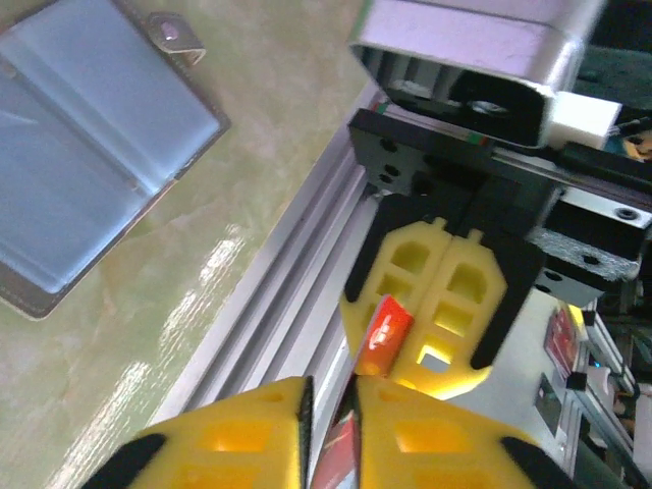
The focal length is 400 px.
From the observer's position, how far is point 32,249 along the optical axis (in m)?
0.182

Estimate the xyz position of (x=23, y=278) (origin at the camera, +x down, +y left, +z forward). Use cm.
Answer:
(1.6, 13.7, 18.0)

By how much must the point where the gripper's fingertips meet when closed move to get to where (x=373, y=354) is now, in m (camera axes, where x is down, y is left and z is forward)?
(-0.001, -0.011, 0.010)

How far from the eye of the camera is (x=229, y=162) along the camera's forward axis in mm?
263

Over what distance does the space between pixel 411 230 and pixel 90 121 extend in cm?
17.6

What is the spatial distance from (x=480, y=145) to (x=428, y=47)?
60 mm

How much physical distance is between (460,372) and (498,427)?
0.052 m

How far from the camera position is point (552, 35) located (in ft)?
0.210

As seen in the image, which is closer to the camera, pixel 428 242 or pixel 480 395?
pixel 428 242

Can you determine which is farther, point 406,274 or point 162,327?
point 162,327

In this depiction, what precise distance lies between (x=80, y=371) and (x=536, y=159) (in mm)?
222

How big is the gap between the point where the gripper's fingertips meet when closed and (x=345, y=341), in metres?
0.229

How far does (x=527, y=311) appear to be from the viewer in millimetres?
542

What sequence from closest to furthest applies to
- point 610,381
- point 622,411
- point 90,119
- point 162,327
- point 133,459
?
point 133,459 → point 90,119 → point 162,327 → point 610,381 → point 622,411

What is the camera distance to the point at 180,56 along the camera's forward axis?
0.810 ft

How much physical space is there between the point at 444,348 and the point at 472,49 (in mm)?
81

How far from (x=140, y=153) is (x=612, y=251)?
220 millimetres

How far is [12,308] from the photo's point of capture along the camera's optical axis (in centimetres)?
18.2

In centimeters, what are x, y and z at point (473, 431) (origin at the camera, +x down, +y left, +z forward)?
(3.0, -2.4, 6.4)

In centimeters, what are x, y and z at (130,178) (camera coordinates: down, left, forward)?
(-3.5, 10.5, 21.4)

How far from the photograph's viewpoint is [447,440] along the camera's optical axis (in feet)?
0.225

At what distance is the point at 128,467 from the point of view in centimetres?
5.5

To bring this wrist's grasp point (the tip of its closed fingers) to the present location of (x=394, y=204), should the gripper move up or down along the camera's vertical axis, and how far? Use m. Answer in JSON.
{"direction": "up", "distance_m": 0.043}

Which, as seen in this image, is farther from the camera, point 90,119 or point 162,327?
point 162,327

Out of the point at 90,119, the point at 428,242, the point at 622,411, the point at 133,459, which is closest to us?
the point at 133,459

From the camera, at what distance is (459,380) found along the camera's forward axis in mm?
115

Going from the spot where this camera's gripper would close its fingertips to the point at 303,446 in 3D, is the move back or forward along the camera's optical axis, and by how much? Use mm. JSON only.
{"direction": "back", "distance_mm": 20}
